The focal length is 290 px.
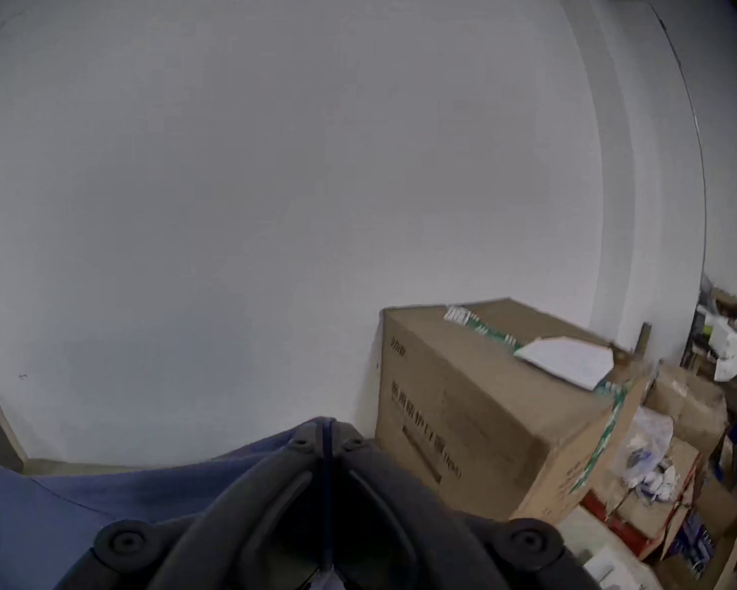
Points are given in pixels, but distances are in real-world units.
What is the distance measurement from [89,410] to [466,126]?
152.5cm

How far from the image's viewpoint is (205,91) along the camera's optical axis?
514 mm

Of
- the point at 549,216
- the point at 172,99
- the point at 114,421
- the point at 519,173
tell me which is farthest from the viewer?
the point at 549,216

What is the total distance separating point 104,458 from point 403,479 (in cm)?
118.6

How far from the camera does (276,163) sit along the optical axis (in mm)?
636

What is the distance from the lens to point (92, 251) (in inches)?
19.41

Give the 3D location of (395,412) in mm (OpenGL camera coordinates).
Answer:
(88, -347, -801)

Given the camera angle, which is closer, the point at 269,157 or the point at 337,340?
the point at 269,157

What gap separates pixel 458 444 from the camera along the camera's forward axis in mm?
509

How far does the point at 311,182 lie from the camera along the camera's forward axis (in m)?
0.682

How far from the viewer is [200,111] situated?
526mm

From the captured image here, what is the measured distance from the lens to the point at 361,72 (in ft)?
2.102

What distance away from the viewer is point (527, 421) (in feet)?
1.208

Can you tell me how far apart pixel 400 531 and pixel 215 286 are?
727mm

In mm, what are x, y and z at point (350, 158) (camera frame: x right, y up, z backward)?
(-38, 359, -700)

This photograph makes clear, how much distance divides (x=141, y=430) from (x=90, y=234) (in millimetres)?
627

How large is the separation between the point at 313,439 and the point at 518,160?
1.132m

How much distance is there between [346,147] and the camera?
0.688 meters

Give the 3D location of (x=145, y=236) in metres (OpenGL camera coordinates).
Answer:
(-0.546, 0.157, -0.552)

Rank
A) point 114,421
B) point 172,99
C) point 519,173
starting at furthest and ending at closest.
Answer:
point 519,173, point 114,421, point 172,99

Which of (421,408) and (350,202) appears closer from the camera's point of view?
(421,408)

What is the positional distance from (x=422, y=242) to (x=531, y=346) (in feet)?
1.385

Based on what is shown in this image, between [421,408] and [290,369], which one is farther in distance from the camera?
[290,369]
